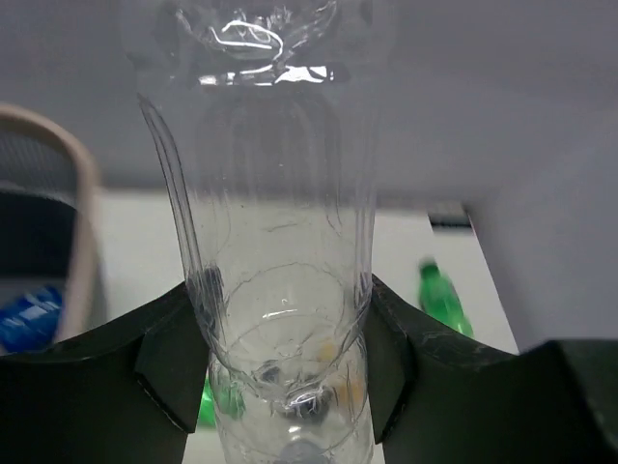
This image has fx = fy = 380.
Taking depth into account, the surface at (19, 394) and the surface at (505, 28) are 540 mm apart.
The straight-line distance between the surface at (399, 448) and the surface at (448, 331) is 29 mm.
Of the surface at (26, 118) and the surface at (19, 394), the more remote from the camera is the surface at (26, 118).
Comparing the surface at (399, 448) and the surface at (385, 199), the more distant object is the surface at (385, 199).
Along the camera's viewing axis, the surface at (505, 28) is 435 mm out.
